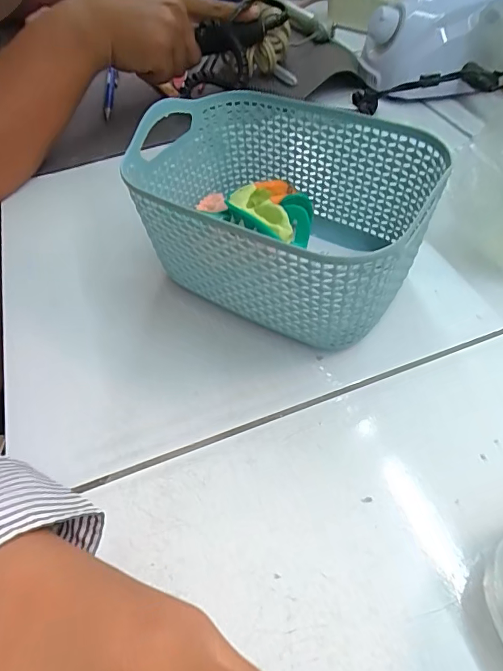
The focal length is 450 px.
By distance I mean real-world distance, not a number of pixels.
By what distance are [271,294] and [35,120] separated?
27.2 cm

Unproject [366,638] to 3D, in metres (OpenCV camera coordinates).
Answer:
(0.046, 0.120, 0.180)

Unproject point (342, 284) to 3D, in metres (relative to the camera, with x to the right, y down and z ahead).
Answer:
(0.042, -0.023, 0.210)

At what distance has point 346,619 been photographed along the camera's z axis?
0.606ft

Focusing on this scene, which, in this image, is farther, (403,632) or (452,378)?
(452,378)

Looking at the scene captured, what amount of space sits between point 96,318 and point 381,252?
195 mm

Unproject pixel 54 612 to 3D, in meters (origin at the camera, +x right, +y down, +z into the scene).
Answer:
(-0.060, 0.084, 0.138)

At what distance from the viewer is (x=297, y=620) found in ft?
0.610

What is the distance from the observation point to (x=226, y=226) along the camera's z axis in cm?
21.3

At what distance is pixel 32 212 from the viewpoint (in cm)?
37.9

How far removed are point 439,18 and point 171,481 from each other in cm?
42.8

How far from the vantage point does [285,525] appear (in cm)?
20.7

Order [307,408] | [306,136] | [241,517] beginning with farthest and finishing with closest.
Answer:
[306,136]
[307,408]
[241,517]

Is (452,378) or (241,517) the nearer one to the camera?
(241,517)

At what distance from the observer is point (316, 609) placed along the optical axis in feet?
0.616

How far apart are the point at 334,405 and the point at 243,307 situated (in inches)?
3.01

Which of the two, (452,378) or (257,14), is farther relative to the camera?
(257,14)

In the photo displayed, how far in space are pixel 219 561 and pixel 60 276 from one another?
0.751 ft

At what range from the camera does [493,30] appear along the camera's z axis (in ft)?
1.255

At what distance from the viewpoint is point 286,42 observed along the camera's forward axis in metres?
0.471

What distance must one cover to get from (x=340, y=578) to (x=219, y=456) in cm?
7.9

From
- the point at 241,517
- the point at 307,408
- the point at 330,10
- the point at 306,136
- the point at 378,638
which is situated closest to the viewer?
the point at 378,638

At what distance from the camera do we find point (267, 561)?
200 mm
